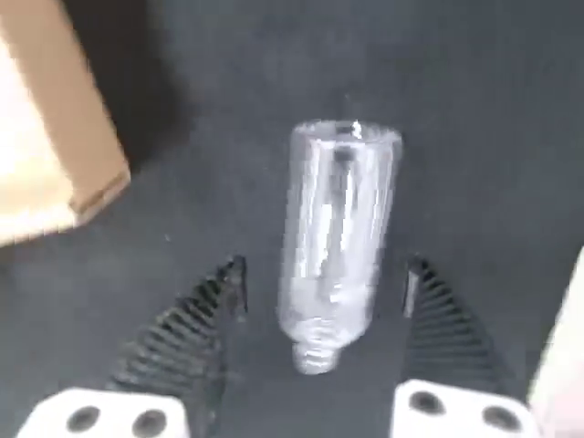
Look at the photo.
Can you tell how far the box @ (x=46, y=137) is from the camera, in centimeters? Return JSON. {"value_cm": 13.0}
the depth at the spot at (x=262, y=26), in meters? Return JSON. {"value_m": 0.158}
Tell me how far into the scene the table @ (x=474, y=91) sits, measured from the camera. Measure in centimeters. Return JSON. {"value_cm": 16.5}
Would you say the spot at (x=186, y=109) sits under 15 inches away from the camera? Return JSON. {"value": true}
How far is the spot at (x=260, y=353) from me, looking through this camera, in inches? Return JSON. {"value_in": 8.6}
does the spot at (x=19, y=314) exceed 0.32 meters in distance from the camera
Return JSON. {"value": false}
